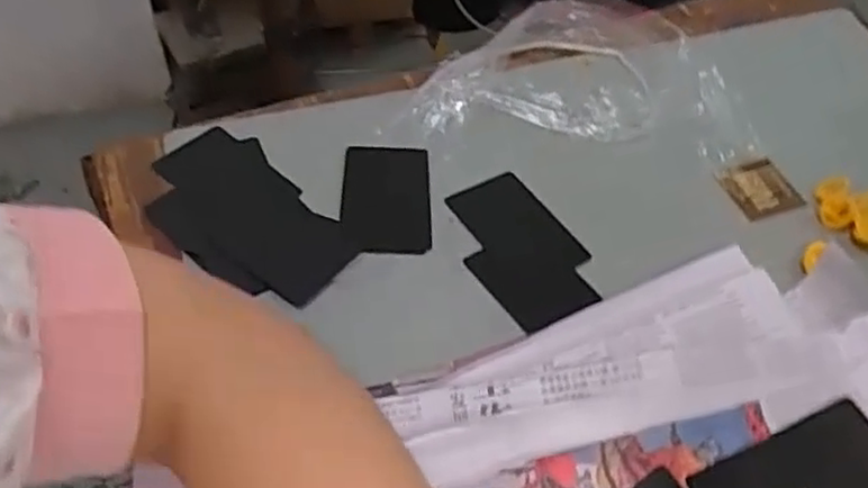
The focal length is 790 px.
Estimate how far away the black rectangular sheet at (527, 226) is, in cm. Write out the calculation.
Edges: (487, 179), (573, 268)
True size ≈ 7.6 cm
Size in the image = √((573 - 487)² + (268 - 179)²) = 124 px
Depth = focal length · true size / size in the image = 790 · 7.6 / 124 = 48.4 cm
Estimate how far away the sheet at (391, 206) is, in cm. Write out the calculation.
Edges: (385, 147), (385, 252)
True size ≈ 6.6 cm
Size in the image = 252 - 147 = 105 px
Depth = focal length · true size / size in the image = 790 · 6.6 / 105 = 49.7 cm
